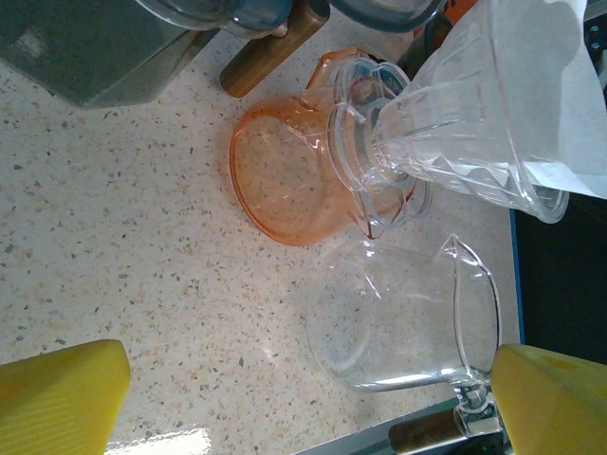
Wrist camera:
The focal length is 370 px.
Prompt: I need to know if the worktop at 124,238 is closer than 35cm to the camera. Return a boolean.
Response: True

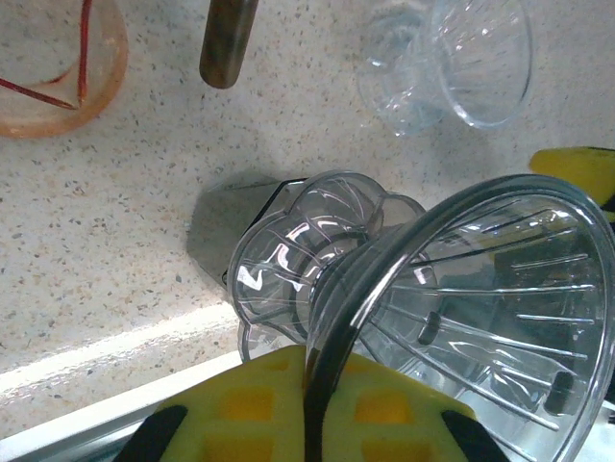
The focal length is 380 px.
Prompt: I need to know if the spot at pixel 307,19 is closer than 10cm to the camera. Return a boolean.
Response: False

